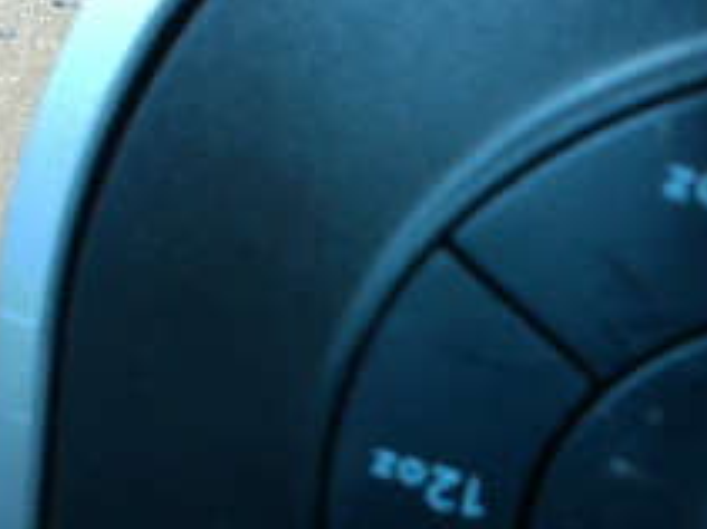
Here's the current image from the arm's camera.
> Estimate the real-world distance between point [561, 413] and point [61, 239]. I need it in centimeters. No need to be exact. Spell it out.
Four centimetres
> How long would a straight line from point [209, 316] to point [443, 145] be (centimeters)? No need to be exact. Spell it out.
Two centimetres
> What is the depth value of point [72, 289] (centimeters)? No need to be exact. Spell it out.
Seven centimetres
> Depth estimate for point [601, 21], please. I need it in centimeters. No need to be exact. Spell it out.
Six centimetres
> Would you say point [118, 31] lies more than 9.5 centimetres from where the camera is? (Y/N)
N
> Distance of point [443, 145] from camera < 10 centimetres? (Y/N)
Y
